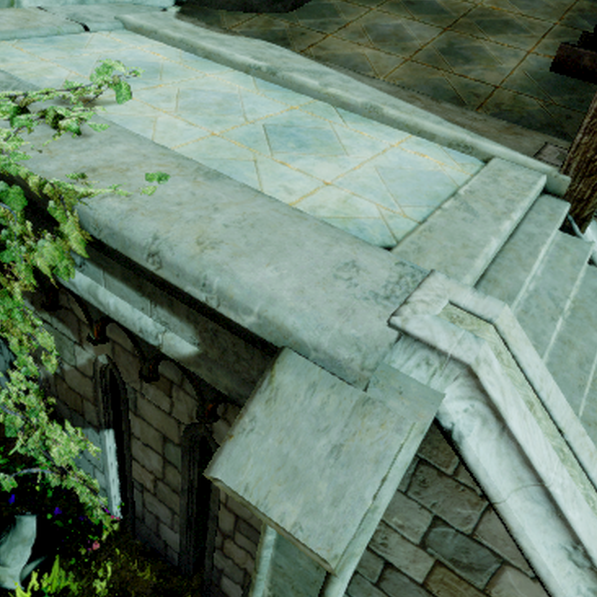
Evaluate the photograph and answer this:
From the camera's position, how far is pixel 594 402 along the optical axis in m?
3.20

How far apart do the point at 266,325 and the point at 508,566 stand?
1.45m

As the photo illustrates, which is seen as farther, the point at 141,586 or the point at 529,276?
the point at 141,586

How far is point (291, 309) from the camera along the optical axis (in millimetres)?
2194

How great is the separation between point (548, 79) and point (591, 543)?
461 cm

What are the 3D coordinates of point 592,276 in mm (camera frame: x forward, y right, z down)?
(3852, 2212, -175)

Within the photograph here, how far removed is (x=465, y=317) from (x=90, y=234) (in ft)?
6.15

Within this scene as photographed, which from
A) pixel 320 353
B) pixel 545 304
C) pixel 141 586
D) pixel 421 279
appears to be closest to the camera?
pixel 320 353

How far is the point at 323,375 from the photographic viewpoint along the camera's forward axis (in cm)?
211

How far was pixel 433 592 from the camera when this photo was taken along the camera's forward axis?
2.66m

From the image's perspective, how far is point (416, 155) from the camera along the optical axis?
3917mm

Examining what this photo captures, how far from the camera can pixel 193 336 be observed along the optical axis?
2.84 m

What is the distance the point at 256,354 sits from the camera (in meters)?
2.60

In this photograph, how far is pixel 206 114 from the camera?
3.94 metres

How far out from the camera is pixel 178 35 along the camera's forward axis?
5.24m

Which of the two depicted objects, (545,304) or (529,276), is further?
(545,304)

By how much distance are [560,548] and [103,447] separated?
3.89 meters

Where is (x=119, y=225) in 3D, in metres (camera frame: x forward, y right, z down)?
(2.51, -0.85, -0.36)

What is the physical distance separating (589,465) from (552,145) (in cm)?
284

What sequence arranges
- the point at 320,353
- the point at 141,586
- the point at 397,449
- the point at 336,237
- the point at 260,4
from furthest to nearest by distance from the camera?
the point at 260,4
the point at 141,586
the point at 336,237
the point at 320,353
the point at 397,449

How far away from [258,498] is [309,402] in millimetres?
400

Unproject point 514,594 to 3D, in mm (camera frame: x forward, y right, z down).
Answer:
(2337, 940, 1272)

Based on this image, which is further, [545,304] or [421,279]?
[545,304]
